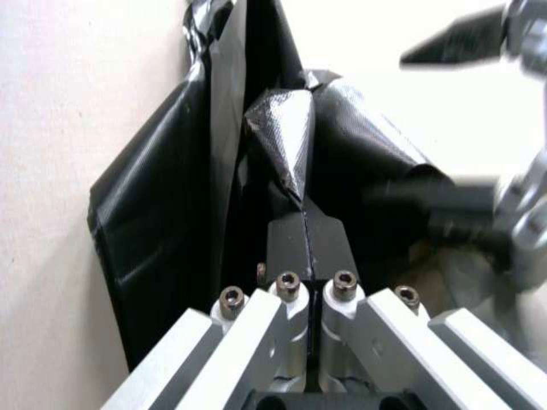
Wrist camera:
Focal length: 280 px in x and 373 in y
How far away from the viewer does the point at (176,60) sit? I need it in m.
~0.261 m.
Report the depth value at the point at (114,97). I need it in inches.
~9.4 in.
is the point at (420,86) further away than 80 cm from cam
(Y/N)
N.
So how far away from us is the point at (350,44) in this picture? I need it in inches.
~13.3 in.
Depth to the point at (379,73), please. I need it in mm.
~359 mm.
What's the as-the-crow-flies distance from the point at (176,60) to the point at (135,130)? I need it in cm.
~6.2 cm.
